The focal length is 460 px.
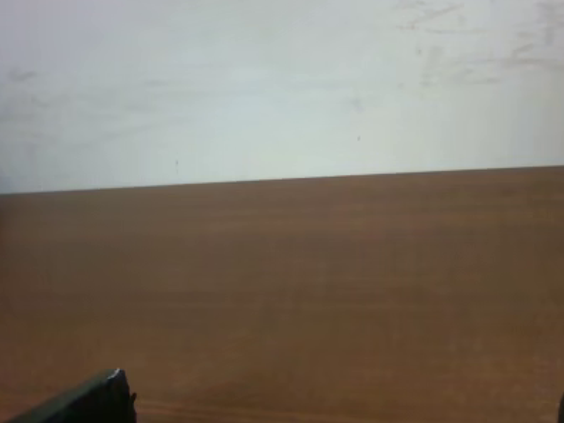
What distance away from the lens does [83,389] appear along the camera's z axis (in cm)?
8.5

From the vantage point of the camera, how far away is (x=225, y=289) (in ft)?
1.447

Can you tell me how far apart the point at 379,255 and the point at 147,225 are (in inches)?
11.85

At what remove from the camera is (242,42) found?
587mm

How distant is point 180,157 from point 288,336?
0.392m

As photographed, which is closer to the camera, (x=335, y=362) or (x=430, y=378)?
(x=430, y=378)

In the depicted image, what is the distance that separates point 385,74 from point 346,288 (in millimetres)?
290

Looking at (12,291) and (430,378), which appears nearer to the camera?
(430,378)

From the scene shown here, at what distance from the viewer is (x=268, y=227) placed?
0.537 metres

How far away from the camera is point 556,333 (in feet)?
1.020

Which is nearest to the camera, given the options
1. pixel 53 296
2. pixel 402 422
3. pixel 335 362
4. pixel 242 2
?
pixel 402 422

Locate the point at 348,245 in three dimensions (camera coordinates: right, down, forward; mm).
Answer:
(69, 35, 471)

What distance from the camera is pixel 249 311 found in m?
0.405

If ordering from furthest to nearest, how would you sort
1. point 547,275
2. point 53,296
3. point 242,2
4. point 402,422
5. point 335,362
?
1. point 242,2
2. point 53,296
3. point 547,275
4. point 335,362
5. point 402,422

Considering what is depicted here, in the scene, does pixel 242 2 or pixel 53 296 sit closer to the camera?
pixel 53 296

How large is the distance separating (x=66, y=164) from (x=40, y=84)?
0.117 metres

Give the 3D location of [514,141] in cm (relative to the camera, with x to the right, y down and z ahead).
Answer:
(29.5, -8.9, 55.5)

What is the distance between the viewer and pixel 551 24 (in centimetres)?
48.7

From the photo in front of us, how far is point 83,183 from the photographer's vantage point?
0.746m

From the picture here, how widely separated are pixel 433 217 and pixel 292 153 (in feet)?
0.746

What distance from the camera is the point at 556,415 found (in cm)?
25.5

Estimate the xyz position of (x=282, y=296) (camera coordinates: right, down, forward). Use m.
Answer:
(0.002, 0.077, 0.415)

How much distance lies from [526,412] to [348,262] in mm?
215
